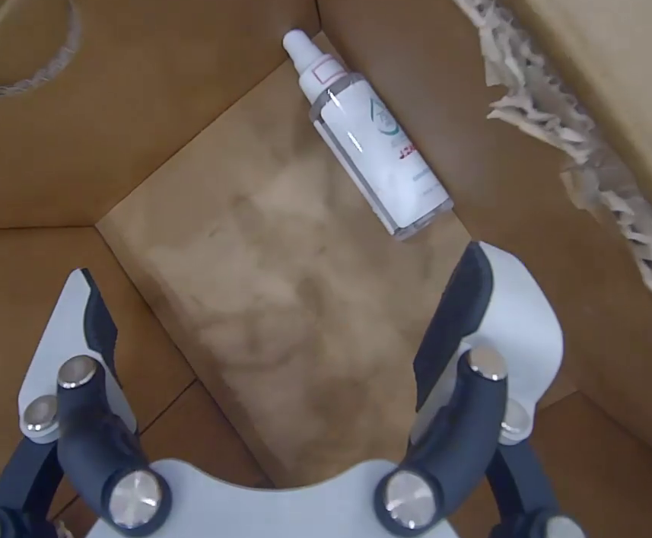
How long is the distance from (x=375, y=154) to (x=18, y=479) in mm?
191

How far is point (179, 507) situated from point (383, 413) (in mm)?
227

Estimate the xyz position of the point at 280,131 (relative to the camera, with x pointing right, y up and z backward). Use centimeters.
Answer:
(-3.2, 9.3, -24.3)

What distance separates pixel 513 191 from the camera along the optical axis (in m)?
0.138

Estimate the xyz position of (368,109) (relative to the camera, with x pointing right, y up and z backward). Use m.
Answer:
(0.023, 0.087, -0.199)

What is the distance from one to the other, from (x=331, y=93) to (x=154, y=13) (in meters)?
0.099

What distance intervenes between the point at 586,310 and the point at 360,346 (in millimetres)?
142

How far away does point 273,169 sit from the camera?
24.9 centimetres

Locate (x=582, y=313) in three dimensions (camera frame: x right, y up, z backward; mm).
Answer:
(102, -18, -156)

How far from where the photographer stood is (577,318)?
0.167 m

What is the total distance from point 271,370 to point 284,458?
2.60 inches

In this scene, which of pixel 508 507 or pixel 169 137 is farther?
pixel 169 137

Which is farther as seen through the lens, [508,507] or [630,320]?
[630,320]

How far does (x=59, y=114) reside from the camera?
0.143 metres

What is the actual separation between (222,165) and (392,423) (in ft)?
0.701

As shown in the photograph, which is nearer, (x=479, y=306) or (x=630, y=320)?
(x=479, y=306)

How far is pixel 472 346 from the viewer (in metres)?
0.086

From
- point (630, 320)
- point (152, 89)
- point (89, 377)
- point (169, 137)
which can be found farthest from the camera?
point (169, 137)

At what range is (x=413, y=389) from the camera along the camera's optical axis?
0.265m

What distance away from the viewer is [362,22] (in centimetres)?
15.0

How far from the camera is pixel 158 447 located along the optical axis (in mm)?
214

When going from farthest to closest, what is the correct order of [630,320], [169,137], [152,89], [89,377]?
[169,137] → [152,89] → [630,320] → [89,377]

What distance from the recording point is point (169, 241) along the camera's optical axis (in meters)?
0.264
